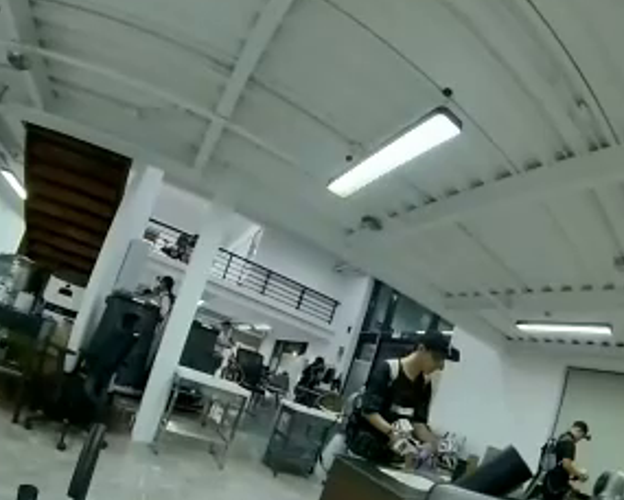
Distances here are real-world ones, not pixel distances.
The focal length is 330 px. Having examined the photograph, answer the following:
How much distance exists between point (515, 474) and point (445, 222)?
3022mm

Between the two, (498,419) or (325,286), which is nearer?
(498,419)

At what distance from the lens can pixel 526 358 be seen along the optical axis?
5.11 metres

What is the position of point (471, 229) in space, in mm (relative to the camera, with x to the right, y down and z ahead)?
(1571, -255, 3271)

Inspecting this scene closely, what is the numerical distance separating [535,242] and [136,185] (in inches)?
160.56

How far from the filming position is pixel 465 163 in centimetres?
255.6

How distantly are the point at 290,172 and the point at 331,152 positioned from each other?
611 mm

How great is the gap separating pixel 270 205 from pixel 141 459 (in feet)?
9.47

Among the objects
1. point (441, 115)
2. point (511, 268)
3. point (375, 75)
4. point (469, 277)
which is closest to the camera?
point (441, 115)

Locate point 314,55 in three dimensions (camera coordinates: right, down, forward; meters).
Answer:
(0.037, -1.243, 2.117)

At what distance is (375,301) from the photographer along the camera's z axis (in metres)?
6.42

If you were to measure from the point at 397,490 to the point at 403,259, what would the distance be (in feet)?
11.61

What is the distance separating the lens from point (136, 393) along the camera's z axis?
9.462 feet

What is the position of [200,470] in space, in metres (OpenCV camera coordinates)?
(-0.962, 1.892, 2.331)

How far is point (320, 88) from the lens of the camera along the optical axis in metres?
2.37

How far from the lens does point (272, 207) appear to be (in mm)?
3775

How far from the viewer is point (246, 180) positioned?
3670mm

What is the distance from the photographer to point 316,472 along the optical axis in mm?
3400

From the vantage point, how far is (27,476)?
1.15m

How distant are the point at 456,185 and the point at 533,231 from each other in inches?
34.54

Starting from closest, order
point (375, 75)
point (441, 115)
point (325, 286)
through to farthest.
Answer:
point (441, 115), point (375, 75), point (325, 286)

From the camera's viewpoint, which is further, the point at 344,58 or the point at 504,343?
the point at 504,343
